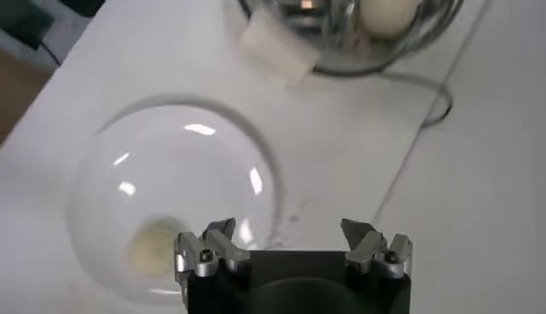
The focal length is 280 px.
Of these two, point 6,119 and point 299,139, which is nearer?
point 299,139

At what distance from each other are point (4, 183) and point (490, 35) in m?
0.933

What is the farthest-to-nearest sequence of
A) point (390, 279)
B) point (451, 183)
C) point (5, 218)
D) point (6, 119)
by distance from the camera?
point (6, 119), point (451, 183), point (5, 218), point (390, 279)

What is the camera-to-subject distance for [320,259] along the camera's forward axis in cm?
15.6

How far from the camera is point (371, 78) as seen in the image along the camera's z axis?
1.788 feet

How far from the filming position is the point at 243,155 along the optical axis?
1.542ft

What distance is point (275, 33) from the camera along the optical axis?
28.7 cm

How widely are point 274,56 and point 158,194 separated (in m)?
0.294

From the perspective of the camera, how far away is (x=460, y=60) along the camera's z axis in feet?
1.956

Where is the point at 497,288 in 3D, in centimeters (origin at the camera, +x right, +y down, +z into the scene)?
(50.3, 29.6, 62.9)

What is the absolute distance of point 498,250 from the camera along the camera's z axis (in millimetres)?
628

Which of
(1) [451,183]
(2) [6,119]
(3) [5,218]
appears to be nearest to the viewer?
(3) [5,218]

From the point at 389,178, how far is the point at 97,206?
519 mm

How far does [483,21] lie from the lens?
60.9cm

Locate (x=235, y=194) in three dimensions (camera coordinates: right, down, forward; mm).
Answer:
(-69, 63, 479)

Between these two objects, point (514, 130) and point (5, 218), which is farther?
point (514, 130)

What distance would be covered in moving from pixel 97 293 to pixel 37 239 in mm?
119

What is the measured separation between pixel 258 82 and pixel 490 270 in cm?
65.7

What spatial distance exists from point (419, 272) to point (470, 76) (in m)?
0.430

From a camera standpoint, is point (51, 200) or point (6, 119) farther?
point (6, 119)

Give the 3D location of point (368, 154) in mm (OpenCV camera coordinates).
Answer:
(180, -8, 546)

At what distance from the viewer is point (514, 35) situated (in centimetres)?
61.0

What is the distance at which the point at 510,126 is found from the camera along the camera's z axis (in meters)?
0.627
